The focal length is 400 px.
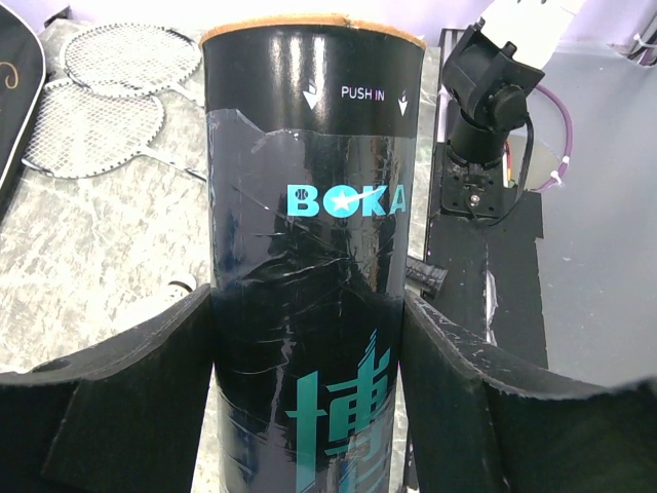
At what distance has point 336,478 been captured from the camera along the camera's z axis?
0.394 ft

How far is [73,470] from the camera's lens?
0.064 m

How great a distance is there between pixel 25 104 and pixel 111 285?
0.345 meters

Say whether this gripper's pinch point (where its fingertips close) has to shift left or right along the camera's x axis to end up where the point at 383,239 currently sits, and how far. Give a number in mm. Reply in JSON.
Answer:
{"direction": "right", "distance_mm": 21}

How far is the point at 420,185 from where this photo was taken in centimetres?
48.6

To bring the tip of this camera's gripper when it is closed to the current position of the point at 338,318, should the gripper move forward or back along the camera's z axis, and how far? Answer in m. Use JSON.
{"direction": "back", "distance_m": 0.042}

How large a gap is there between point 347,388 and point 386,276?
0.034 m

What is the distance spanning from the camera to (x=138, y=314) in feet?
1.279

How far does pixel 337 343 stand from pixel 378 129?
57mm

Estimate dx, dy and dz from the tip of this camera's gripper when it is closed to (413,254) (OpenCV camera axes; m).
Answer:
(0.099, -0.012, 0.284)

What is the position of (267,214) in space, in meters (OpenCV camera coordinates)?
(-0.015, -0.009, 0.101)

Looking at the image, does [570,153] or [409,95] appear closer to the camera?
[409,95]

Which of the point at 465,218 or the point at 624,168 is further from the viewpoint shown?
the point at 624,168

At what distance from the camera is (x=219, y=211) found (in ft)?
0.363

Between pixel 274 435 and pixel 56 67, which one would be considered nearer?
pixel 274 435

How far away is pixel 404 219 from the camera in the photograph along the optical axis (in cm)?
11.7

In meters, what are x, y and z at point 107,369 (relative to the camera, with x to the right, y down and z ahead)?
(-0.041, 0.022, 0.074)

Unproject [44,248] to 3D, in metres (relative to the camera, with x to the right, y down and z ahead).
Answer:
(-0.323, -0.001, 0.454)

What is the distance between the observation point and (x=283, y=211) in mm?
100

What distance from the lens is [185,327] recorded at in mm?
107

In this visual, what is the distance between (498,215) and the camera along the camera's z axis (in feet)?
1.461

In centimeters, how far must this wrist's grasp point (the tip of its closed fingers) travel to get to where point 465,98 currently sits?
33.3

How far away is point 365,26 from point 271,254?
2.29 inches

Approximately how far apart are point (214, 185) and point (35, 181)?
1.745ft

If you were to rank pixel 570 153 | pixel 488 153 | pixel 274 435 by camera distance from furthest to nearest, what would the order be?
pixel 570 153 > pixel 488 153 > pixel 274 435

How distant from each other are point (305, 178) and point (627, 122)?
614 mm

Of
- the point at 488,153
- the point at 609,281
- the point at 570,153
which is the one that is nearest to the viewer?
the point at 609,281
